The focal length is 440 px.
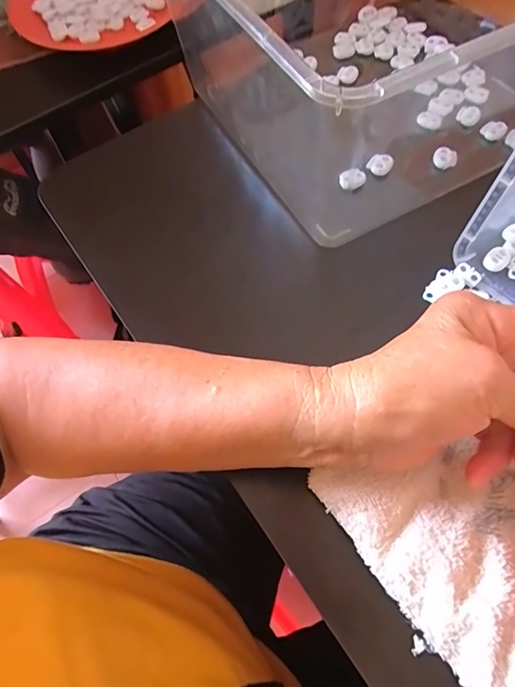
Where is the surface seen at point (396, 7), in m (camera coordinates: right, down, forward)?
(0.151, -0.365, 0.476)

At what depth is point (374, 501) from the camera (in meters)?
0.24

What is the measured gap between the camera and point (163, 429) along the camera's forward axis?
0.23 metres

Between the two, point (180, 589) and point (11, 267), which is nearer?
point (180, 589)

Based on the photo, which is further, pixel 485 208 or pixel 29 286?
pixel 29 286

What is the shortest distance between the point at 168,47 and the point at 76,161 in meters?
0.17

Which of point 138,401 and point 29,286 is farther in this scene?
point 29,286

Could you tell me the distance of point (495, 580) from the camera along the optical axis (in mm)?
218

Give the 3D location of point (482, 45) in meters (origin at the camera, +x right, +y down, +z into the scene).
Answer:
(0.112, -0.148, 0.218)

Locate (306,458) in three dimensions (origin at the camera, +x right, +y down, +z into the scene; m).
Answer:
(0.025, 0.058, 0.222)

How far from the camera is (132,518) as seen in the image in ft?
1.36

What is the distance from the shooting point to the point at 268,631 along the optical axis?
1.384ft

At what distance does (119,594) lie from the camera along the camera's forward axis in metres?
0.25

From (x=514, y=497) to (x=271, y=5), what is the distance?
55.2 cm

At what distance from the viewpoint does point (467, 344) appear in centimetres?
19.2

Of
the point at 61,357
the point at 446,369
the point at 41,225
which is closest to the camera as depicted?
the point at 446,369

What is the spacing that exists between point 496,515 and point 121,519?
32.1 cm

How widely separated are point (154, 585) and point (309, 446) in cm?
16.1

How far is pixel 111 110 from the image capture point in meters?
0.67

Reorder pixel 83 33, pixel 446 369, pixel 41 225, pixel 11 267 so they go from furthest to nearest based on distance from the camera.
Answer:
pixel 11 267 → pixel 41 225 → pixel 83 33 → pixel 446 369

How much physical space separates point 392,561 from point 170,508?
0.829 feet

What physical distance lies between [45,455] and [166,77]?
61.0 centimetres

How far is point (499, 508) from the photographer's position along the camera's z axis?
0.762 feet
